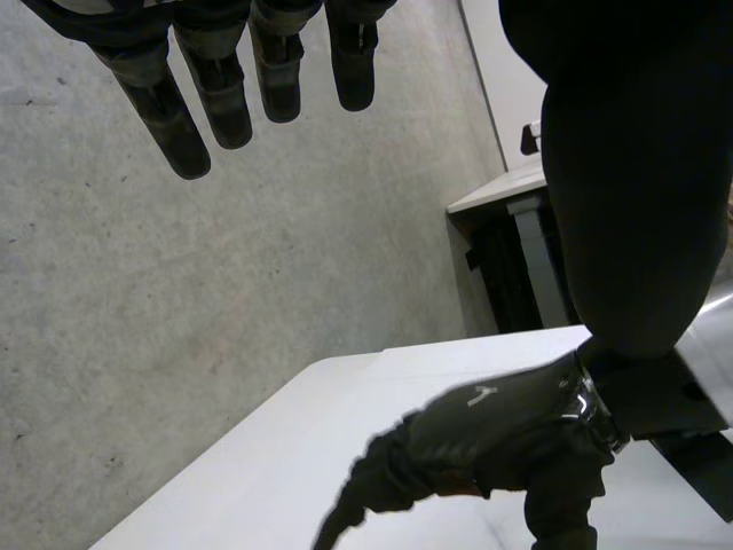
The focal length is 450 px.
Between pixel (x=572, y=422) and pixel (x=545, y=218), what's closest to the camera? That would be pixel (x=572, y=422).
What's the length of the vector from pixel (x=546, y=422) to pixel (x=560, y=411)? Around 0.3 in, point to point.
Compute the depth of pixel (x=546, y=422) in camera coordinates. About 7.8 in.
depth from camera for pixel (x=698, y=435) 7.8 in from the camera.
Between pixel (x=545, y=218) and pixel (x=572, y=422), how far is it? Straight line: 56.1 in.
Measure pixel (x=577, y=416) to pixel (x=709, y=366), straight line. I get 2.1 in.
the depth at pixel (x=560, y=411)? It's 7.8 in away.
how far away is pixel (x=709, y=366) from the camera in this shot 6.9 in or so.
